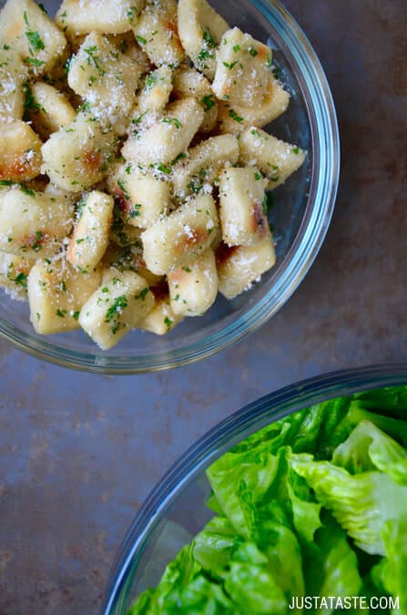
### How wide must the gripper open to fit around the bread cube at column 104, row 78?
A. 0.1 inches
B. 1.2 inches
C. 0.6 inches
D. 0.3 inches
B

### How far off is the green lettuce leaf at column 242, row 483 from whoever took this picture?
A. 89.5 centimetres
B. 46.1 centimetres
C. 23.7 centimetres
B

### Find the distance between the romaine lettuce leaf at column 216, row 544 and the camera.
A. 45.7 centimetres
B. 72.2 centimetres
A

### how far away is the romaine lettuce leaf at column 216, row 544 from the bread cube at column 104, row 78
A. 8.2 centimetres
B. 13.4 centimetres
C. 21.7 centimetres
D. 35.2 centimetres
C

